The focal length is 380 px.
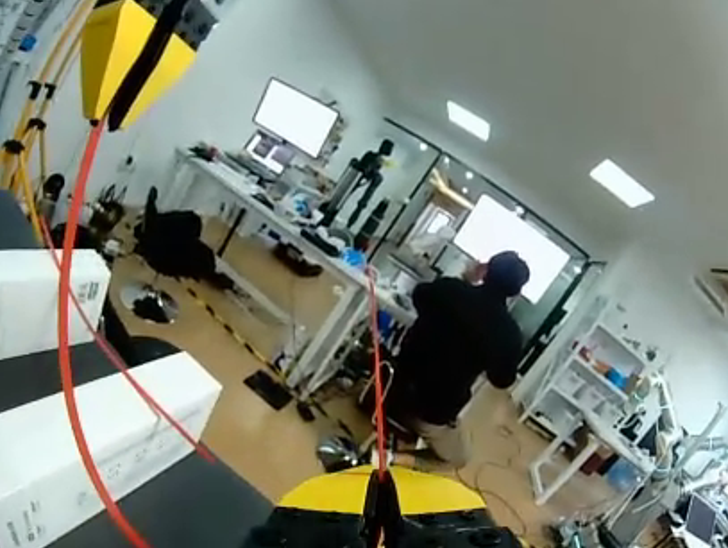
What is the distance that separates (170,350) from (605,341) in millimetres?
4364

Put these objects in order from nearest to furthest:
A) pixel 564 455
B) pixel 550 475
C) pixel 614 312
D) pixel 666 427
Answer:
pixel 666 427, pixel 550 475, pixel 564 455, pixel 614 312

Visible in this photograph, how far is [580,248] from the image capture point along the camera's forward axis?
5.274 meters

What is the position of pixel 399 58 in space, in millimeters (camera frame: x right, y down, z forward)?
(376, -2474, 3801)

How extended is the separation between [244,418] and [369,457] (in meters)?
0.615

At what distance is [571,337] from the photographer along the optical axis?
4.075 meters

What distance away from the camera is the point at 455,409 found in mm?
1464

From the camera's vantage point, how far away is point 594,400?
145.17 inches

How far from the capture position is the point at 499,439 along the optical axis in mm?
2960

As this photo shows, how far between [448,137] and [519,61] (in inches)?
119.38

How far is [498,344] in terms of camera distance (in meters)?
1.402

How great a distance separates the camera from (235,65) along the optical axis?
9.052ft

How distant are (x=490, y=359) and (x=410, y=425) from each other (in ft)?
1.403

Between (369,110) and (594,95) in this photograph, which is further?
(369,110)

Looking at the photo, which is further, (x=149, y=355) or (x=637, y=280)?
(x=637, y=280)

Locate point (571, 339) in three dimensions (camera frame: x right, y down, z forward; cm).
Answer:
(253.1, 76.1, 406.4)

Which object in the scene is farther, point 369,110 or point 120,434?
point 369,110

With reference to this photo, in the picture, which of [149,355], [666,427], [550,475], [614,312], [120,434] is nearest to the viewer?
[120,434]

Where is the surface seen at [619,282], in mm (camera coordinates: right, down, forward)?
(3081, 36, 3811)

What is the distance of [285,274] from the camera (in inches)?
142.07

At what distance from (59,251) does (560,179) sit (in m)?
4.736

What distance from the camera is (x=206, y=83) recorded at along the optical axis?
8.658ft

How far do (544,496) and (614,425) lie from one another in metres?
2.169
